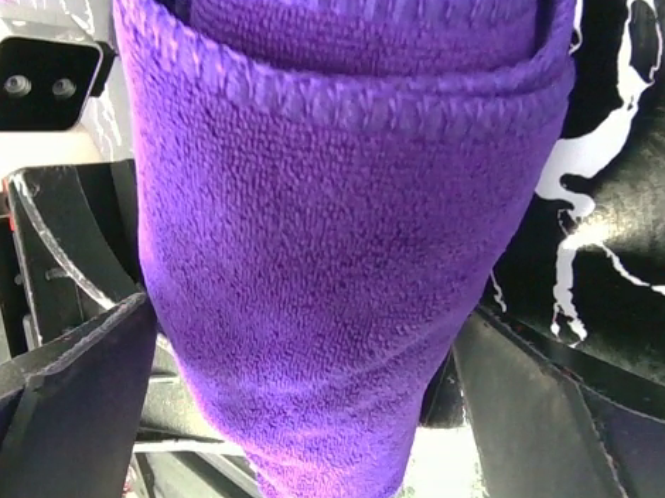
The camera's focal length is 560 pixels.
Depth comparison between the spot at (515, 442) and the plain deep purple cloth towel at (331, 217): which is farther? the spot at (515, 442)
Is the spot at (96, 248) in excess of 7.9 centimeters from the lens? yes
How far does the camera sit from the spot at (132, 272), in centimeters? 21.2 centimeters
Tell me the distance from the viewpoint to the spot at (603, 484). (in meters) 0.076 meters
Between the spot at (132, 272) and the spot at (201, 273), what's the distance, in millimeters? 133 millimeters
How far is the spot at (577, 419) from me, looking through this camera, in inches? 3.2 inches
